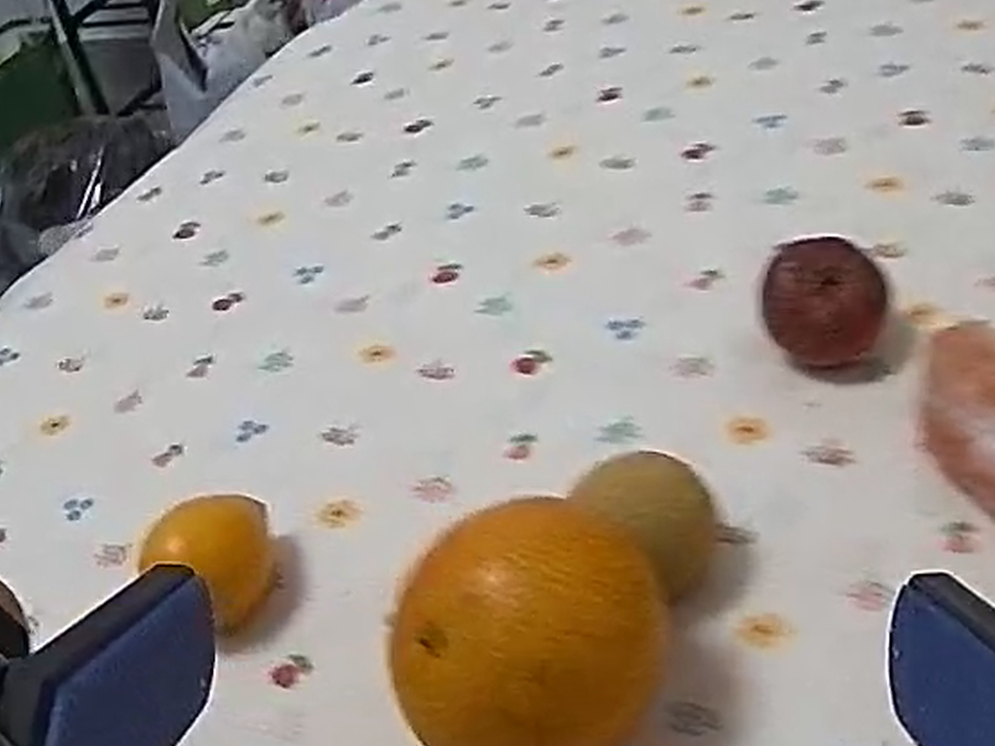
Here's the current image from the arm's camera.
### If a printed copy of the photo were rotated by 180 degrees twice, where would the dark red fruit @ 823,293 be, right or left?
right

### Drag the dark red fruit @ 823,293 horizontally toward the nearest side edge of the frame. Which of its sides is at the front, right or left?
right

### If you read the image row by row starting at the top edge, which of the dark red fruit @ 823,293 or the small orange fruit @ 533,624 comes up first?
the dark red fruit

